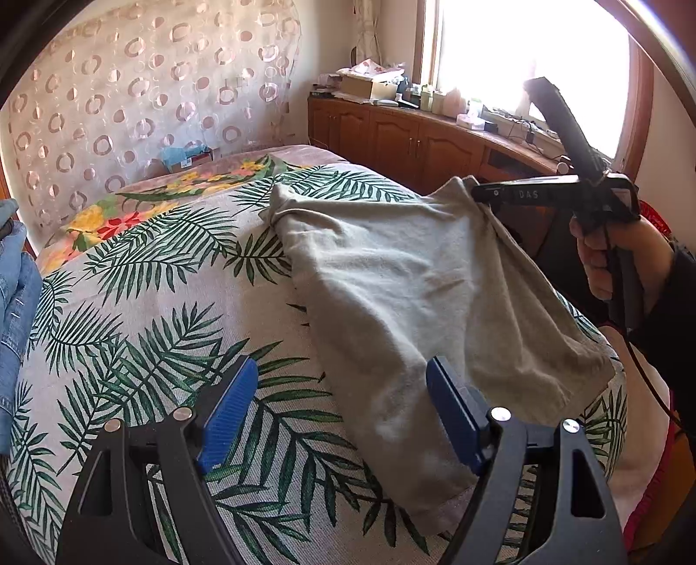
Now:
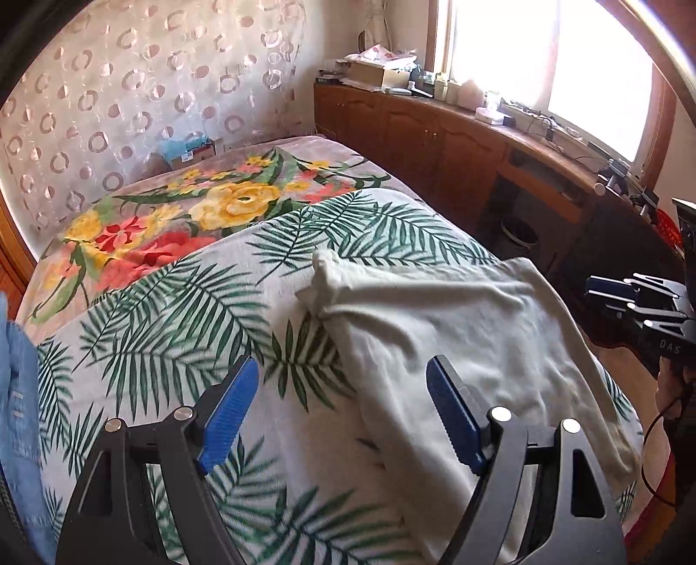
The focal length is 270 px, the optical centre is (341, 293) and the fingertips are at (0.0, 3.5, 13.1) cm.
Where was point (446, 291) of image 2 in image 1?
[379, 207]
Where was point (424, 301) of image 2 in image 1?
[360, 214]
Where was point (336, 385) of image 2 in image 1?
[278, 268]
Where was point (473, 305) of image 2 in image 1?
[405, 218]
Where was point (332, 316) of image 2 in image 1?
[280, 218]
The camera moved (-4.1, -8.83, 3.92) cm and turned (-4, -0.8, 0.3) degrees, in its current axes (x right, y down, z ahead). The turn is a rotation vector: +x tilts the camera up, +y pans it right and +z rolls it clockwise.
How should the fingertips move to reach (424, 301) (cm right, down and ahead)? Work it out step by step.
In image 1: (360, 214)
Lens distortion: small
Corrected for the turn = (360, 214) rotated by (4, 0.8, -0.3) degrees = (364, 193)
Parallax in y = 193 − 301 = -108 px
Pixels from centre = 193 − 293 = -100 px
Depth = (focal length × move down − pixels from centre × move ahead) ÷ parallax = (270 × (-8.83) − (-100) × 3.92) ÷ (-108) = (-2384.1 − (-392)) ÷ (-108) = -1992.1 ÷ (-108) = 18.4 cm
Right of the camera ≈ 5.8 cm
Down from the camera ≈ 0.6 cm
Offset = (right, down, depth) − fingertips = (5.8, 0.6, 18.4) − (0.0, 3.5, 13.1) = (5.8, -2.9, 5.3) cm
Between the fingers? no
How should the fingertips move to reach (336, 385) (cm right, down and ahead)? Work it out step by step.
In image 1: (278, 268)
Lens distortion: small
Corrected for the turn = (278, 268) rotated by (4, 0.8, -0.3) degrees = (281, 249)
Parallax in y = 249 − 385 = -136 px
Pixels from centre = 249 − 293 = -44 px
Depth = (focal length × move down − pixels from centre × move ahead) ÷ parallax = (270 × (-8.83) − (-44) × 3.92) ÷ (-136) = (-2384.1 − (-172.48)) ÷ (-136) = -2211.62 ÷ (-136) = 16.3 cm
Right of the camera ≈ -0.3 cm
Down from the camera ≈ 5.8 cm
Offset = (right, down, depth) − fingertips = (-0.3, 5.8, 16.3) − (0.0, 3.5, 13.1) = (-0.3, 2.3, 3.2) cm
Between the fingers? no
